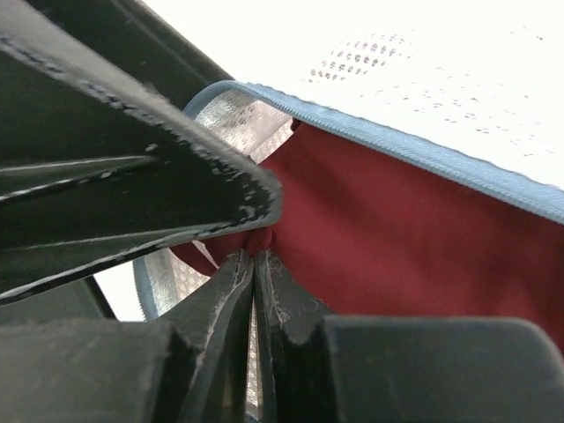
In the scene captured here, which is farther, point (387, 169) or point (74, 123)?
point (387, 169)

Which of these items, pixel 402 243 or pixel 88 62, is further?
pixel 402 243

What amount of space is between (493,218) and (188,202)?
131mm

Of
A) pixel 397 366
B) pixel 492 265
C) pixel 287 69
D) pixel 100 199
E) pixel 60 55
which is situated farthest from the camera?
pixel 287 69

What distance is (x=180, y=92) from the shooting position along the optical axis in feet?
0.466

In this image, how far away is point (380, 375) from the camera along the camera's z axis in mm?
31

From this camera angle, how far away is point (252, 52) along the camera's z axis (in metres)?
0.223

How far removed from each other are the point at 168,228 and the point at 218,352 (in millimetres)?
39

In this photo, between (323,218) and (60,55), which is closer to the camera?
(60,55)

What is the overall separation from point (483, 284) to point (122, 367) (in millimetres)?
160

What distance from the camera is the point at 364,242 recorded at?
17.4cm

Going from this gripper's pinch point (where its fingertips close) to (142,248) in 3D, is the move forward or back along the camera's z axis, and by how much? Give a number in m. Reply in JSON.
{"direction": "back", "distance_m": 0.058}

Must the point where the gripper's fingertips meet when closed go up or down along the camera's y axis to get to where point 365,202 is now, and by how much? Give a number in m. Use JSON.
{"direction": "up", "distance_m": 0.022}

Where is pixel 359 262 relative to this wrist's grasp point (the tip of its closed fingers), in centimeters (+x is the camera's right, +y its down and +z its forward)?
(4.5, 0.4, 2.3)

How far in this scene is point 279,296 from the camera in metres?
0.095

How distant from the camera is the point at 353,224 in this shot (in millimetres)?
176

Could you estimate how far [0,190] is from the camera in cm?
7.3

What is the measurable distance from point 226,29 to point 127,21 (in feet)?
0.379

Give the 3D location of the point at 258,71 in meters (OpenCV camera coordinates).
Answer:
(-0.014, -0.081, 0.220)

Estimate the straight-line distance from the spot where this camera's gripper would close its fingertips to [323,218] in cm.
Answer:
4.6

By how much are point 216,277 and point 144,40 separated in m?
0.086

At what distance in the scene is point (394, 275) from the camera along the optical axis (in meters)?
0.169

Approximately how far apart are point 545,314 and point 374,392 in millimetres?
157

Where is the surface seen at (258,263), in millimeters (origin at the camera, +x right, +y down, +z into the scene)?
(-8, 17, 126)

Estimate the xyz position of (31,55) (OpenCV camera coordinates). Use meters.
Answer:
(-0.044, -0.027, 0.063)

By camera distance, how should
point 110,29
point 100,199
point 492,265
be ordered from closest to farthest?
point 100,199
point 110,29
point 492,265

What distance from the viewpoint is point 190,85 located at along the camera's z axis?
0.142 meters
